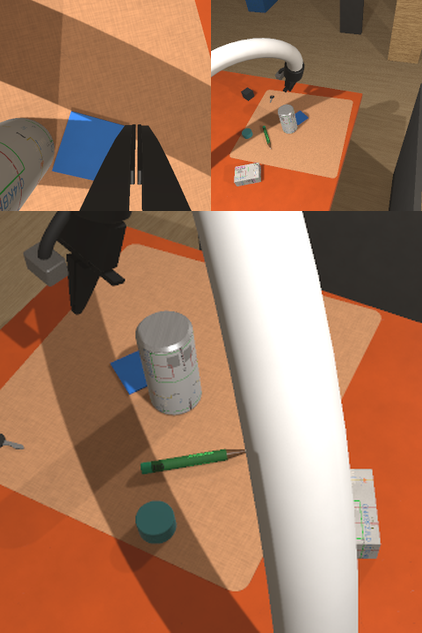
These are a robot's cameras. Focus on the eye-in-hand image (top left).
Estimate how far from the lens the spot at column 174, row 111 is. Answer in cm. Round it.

20 centimetres

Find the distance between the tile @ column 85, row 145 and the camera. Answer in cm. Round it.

21 centimetres

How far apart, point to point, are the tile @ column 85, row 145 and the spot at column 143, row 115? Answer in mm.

68 millimetres

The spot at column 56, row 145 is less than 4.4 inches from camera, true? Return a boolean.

false

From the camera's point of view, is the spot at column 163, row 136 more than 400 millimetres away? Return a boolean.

false

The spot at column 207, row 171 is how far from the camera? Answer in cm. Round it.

21 centimetres

